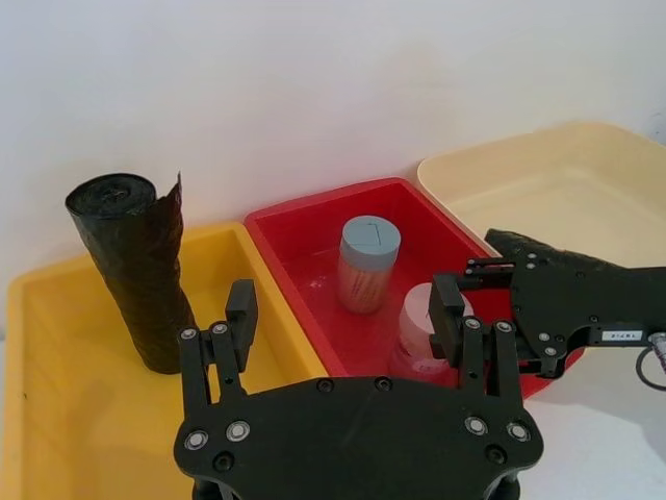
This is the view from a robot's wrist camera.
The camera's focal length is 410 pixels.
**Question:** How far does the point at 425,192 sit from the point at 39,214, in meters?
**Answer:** 0.337 m

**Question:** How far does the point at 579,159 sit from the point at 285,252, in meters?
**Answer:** 0.457 m

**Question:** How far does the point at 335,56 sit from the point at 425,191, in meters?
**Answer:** 0.158 m

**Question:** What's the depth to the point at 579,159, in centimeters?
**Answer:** 58.8 cm

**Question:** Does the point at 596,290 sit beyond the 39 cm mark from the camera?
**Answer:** Nope

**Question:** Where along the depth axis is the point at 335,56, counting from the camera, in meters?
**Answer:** 0.337 m

